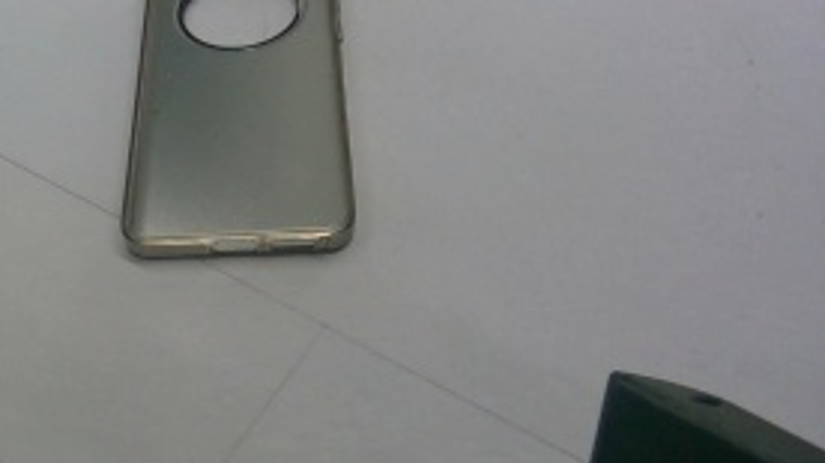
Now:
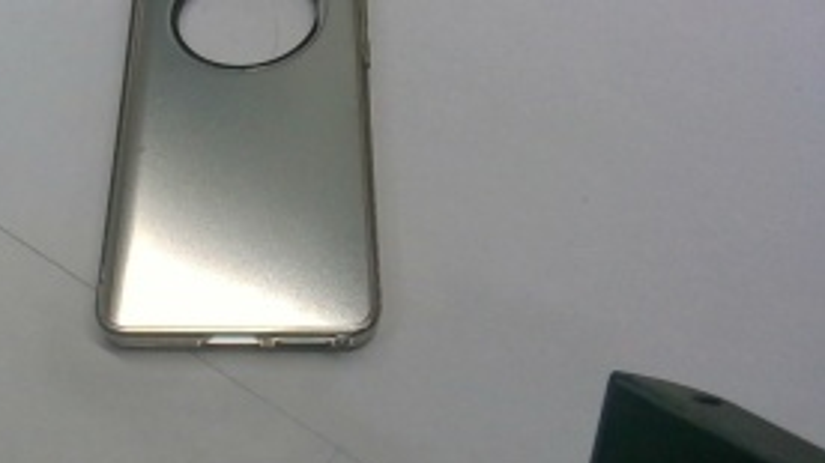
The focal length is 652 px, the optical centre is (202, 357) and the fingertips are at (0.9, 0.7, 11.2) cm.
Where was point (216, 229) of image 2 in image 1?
[217, 167]
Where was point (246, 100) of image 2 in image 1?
[241, 72]
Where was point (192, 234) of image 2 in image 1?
[198, 171]
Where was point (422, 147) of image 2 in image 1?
[387, 100]
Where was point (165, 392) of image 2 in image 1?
[180, 289]
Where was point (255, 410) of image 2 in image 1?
[254, 298]
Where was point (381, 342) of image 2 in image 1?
[357, 245]
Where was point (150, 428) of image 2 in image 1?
[168, 317]
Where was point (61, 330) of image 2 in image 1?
[91, 248]
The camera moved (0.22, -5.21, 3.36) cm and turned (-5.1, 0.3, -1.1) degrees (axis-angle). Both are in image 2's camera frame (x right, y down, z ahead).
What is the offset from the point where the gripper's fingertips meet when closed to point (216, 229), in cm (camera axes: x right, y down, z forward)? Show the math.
In image 1: (217, 167)
Lens distortion: small
Without the rotation = (217, 167) rotated by (5.1, -0.3, 1.1) degrees = (218, 103)
Parallax in y = 103 - 229 = -126 px
Pixels from centre = 103 - 357 = -254 px
Depth = (focal length * move down - pixels from centre * move ahead) / parallax = (652 * (-5.21) - (-254) * 3.36) / (-126) = (-3396.92 - (-853.44)) / (-126) = -2543.48 / (-126) = 20.2 cm
Right of the camera = (x - centre x) * depth / focal length = (216 - 202) * 20.2 / 652 = 0.4 cm
Down from the camera = (y - centre y) * depth / focal length = (229 - 357) * 20.2 / 652 = -4.0 cm
Offset = (right, down, depth) - fingertips = (0.4, -4.0, 20.2) - (0.9, 0.7, 11.2) = (-0.5, -4.7, 9.0) cm
Between the fingers? no
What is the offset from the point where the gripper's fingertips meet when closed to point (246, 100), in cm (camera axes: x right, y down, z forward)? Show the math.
In image 1: (241, 72)
Lens distortion: small
Without the rotation = (241, 72) rotated by (5.1, -0.3, 1.1) degrees = (246, 1)
Parallax in y = 1 - 100 = -99 px
Pixels from centre = 1 - 357 = -356 px
Depth = (focal length * move down - pixels from centre * move ahead) / parallax = (652 * (-5.21) - (-356) * 3.36) / (-99) = (-3396.92 - (-1196.16)) / (-99) = -2200.76 / (-99) = 22.2 cm
Right of the camera = (x - centre x) * depth / focal length = (246 - 202) * 22.2 / 652 = 1.5 cm
Down from the camera = (y - centre y) * depth / focal length = (100 - 357) * 22.2 / 652 = -8.8 cm
Offset = (right, down, depth) - fingertips = (1.5, -8.8, 22.2) - (0.9, 0.7, 11.2) = (0.6, -9.5, 11.0) cm
Between the fingers? no
